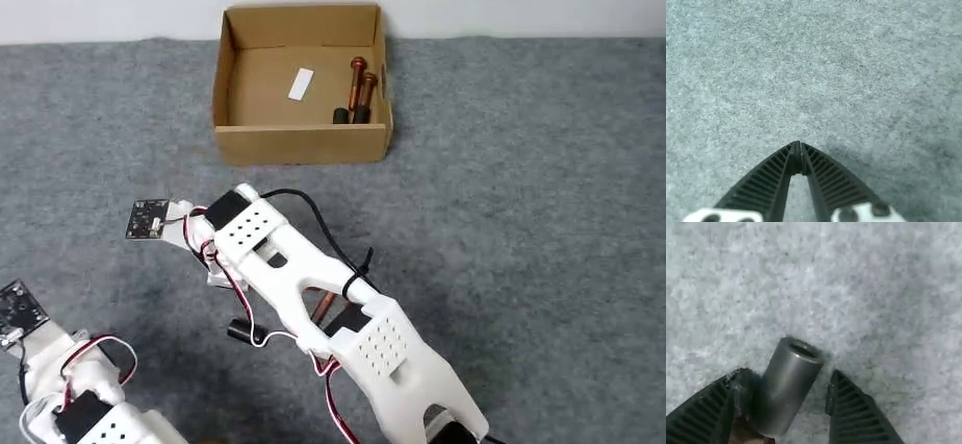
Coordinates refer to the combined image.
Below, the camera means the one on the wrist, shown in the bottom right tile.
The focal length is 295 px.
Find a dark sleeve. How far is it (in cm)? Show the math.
Position in the image: (785, 391)
Endpoints: (760, 433), (806, 343)
Size in the image = √((806 - 760)² + (433 - 343)²) = 101 px
True size ≈ 3.8 cm
Depth = focal length × true size / size in the image = 295 × 3.8 / 101 = 11.1 cm
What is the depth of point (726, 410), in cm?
10.2
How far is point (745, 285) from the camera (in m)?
0.11
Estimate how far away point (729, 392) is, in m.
0.11
